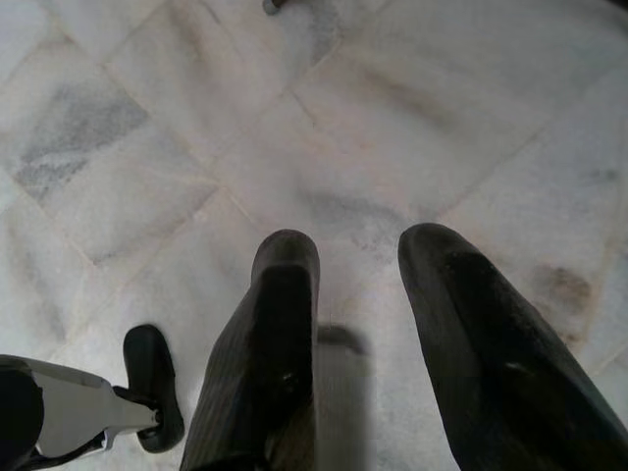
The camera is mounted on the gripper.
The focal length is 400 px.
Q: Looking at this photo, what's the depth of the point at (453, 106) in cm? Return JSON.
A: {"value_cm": 63}
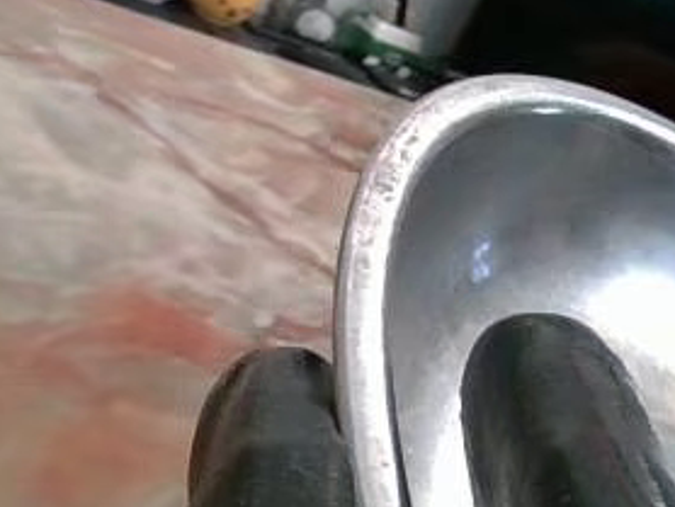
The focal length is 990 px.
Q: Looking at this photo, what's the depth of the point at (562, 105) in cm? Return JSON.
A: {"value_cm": 17}
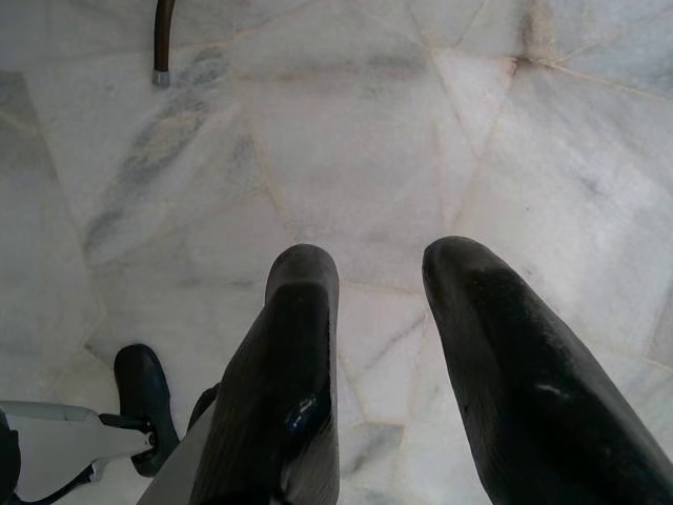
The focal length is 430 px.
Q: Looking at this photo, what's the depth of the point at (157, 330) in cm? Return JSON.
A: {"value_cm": 65}
